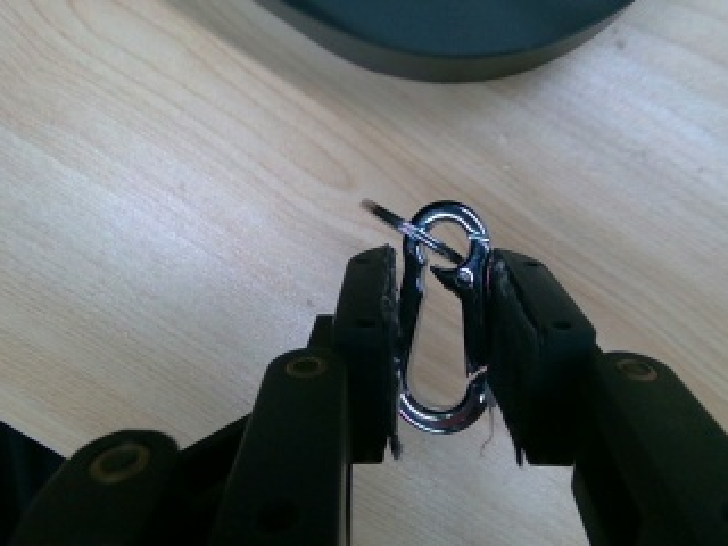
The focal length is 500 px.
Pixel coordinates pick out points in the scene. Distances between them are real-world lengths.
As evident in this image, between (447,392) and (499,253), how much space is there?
7.5cm

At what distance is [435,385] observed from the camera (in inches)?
6.57

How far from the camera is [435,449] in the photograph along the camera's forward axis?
6.69 inches

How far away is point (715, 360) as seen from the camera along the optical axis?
0.155 meters

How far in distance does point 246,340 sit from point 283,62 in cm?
9.1

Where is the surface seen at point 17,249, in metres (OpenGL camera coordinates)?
(-0.117, 0.008, -0.175)

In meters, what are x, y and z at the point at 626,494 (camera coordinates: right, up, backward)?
(0.033, -0.028, -0.059)

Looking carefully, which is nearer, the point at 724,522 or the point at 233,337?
the point at 724,522

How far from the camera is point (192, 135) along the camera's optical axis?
6.42 inches

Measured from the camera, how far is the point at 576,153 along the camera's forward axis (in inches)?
5.92

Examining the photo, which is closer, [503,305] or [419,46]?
[503,305]

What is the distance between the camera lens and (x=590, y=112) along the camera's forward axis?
0.148 metres

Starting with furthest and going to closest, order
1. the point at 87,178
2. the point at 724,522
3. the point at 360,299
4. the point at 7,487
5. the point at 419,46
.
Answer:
the point at 7,487 → the point at 87,178 → the point at 419,46 → the point at 360,299 → the point at 724,522

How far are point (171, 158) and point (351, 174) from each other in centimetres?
5.9

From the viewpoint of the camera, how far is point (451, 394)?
167mm

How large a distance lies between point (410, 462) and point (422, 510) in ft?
0.061

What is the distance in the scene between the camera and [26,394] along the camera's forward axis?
18.2 cm

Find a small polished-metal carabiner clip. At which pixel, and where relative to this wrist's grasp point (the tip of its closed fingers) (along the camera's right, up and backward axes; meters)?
(440, 319), offset (0.008, -0.007, -0.052)
